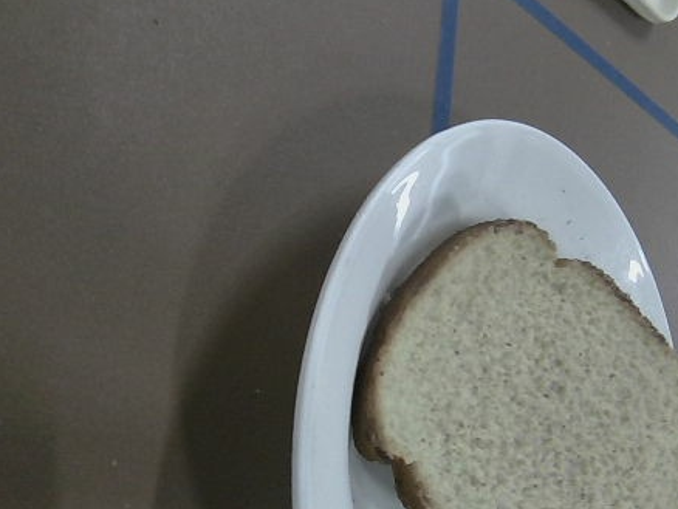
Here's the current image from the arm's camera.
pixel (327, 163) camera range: 249 mm
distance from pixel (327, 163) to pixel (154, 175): 65 mm
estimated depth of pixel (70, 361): 183 mm
